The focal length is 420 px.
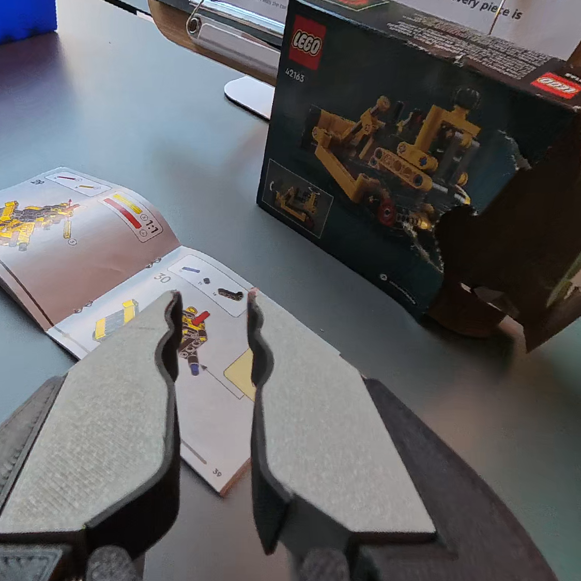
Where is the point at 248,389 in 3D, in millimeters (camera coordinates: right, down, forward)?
(-22, 49, 198)

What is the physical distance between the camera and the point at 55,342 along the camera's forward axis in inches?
7.45

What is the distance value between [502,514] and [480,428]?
0.542 feet

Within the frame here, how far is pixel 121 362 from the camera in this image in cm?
9.2

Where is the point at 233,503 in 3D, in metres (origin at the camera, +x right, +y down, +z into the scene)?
(-0.025, 0.088, 0.161)

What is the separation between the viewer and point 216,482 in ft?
0.534

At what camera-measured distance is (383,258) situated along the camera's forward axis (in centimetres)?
26.3

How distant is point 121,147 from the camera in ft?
1.070

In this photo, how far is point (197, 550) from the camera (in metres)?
0.145

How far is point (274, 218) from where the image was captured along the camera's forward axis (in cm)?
30.5

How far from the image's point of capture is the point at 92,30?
475 millimetres

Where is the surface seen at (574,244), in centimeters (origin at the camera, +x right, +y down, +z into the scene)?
(12.1, -1.8, 21.6)

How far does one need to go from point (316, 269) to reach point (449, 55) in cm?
12.4

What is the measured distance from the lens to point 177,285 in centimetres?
22.8
